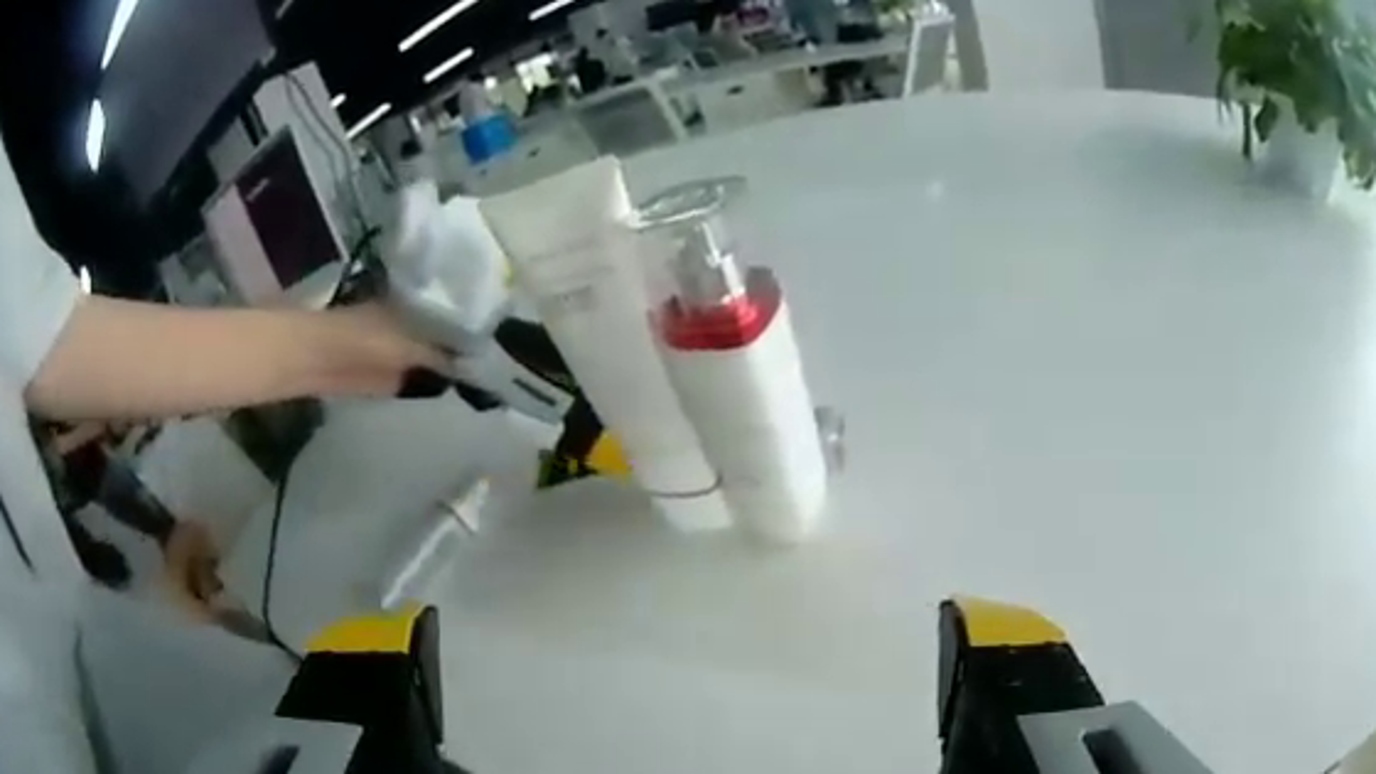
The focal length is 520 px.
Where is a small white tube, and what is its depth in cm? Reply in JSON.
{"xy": [561, 232], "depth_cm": 17.7}
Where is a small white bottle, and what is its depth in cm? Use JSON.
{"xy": [721, 313], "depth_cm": 17.3}
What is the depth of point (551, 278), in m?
0.189
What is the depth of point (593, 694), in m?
0.209
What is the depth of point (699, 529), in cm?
26.8
